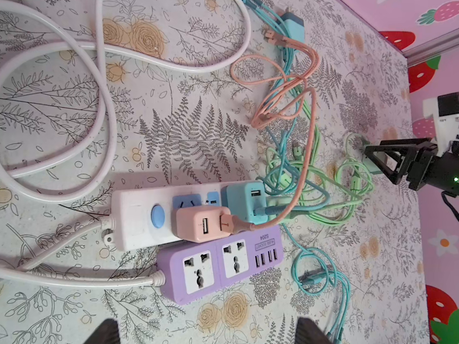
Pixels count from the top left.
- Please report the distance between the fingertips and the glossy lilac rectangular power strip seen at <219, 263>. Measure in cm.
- 20.2 centimetres
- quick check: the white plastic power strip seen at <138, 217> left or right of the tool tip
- left
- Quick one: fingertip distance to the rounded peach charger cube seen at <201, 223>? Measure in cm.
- 14.0 centimetres
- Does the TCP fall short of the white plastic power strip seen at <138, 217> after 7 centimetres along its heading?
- yep
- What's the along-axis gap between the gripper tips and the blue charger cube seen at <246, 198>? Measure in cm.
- 16.8 centimetres
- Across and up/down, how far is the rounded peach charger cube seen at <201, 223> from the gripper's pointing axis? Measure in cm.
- left 0.4 centimetres, down 5.0 centimetres
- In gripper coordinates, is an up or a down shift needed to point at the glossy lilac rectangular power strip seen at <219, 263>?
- down
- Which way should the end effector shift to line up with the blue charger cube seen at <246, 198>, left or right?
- right
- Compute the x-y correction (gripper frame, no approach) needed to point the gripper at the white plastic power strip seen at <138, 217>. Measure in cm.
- left 6.1 centimetres, down 5.4 centimetres
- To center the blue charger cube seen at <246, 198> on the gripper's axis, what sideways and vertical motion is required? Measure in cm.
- right 3.9 centimetres, down 4.9 centimetres
